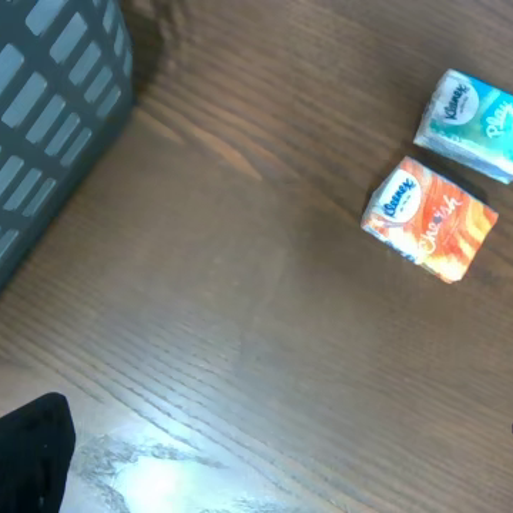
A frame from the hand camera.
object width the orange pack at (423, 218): 0.075 metres.
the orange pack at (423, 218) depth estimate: 0.299 metres.
